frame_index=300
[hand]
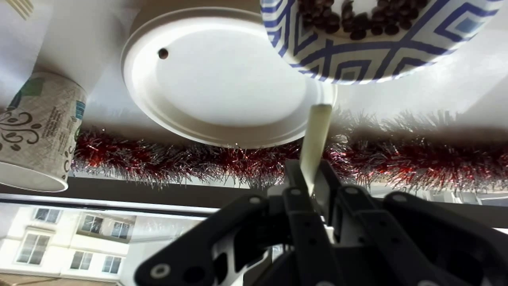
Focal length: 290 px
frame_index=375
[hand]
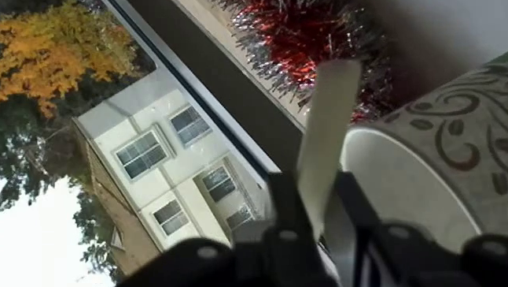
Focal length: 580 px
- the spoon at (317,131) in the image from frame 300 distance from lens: 15.0 cm.
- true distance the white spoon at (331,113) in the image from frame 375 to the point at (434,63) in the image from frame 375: 23.6 cm.
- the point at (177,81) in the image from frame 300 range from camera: 31.9 cm.
